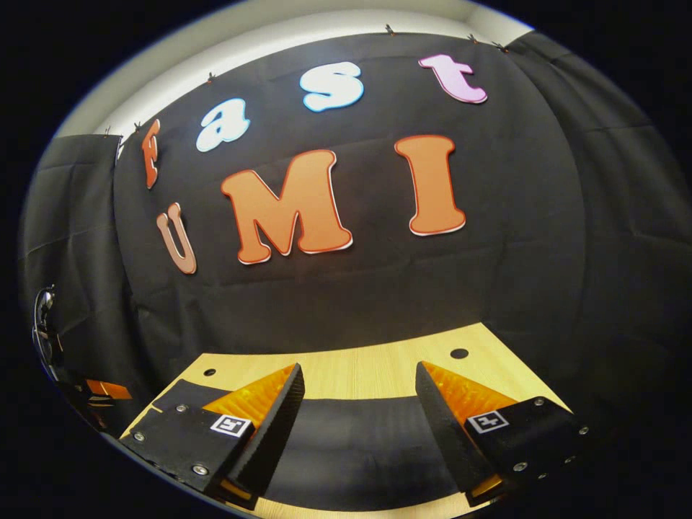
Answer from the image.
### Distance of the surface at (328, 188) from the lens? A rough figure will do.
Roughly 580 mm.

### How far away from the viewer does the surface at (275, 261) sit? A rough figure will do.
Roughly 642 mm.

### From the camera, how far is the surface at (396, 354)? A rough figure will do.
Roughly 697 mm.

### closer one? the surface at (246, 332) / the surface at (304, 95)
The surface at (304, 95).

### Can you tell if the surface at (520, 386) is closer to the camera than the surface at (324, 326)? Return a boolean.
True

### How distant is the surface at (246, 332) from the surface at (304, 95)? A rough figure will do.
Roughly 921 mm.

### Tell me how far it is between the surface at (396, 354) and the surface at (328, 188). A rough figure will do.
Roughly 621 mm.

